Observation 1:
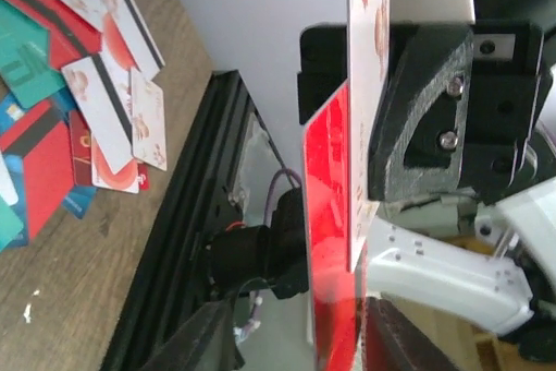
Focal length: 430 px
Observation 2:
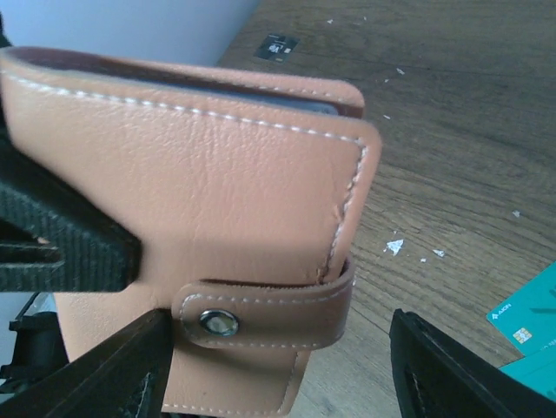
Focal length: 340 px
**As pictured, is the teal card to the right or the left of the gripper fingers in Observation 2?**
right

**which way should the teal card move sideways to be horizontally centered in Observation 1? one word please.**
right

